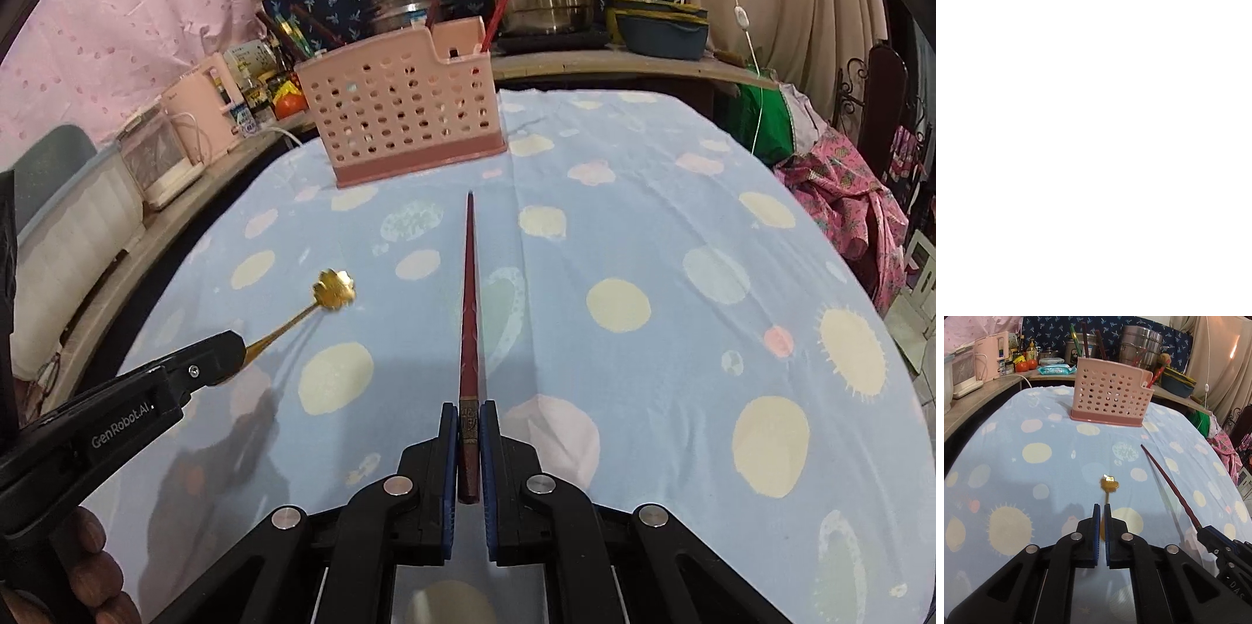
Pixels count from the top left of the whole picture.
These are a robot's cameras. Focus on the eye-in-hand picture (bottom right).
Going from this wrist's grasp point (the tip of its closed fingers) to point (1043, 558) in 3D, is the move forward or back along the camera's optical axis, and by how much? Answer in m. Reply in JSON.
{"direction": "back", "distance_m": 0.067}

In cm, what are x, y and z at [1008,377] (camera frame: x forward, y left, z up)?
(46.3, 40.8, 41.5)

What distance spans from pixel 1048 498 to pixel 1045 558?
0.122m

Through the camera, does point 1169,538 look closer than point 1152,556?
No

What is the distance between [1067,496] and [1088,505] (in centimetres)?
3.0

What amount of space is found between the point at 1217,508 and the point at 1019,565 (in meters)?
0.314

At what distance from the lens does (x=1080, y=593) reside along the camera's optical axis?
109 millimetres

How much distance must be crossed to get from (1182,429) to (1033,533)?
1.580ft

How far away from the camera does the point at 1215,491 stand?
0.771ft

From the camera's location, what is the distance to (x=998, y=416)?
0.952 feet

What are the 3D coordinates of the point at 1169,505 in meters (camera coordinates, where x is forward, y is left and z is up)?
(0.200, -0.108, -0.056)

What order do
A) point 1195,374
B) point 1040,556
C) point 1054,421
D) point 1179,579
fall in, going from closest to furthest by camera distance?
point 1179,579
point 1040,556
point 1054,421
point 1195,374

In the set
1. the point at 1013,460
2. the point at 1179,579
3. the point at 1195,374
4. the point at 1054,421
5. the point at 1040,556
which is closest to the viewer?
the point at 1179,579

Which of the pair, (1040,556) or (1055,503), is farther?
(1055,503)

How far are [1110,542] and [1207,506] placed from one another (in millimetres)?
235

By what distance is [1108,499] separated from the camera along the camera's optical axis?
19.4cm

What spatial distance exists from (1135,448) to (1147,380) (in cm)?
19.9

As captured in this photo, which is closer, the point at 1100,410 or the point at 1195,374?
the point at 1100,410

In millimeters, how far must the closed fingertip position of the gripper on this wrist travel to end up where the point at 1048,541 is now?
76

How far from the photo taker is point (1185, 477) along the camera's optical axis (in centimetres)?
25.0

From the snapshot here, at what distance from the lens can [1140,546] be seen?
6.7 cm

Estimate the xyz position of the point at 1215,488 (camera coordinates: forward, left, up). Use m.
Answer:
(0.242, -0.258, -0.042)

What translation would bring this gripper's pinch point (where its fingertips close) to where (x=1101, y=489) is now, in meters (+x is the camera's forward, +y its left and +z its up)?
(0.073, -0.002, 0.007)

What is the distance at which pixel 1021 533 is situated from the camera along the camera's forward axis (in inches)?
5.56

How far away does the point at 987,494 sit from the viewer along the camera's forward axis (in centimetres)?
16.1

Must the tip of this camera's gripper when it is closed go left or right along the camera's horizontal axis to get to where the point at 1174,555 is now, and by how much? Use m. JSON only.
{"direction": "right", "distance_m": 0.035}

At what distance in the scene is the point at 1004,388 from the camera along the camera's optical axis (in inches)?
14.68
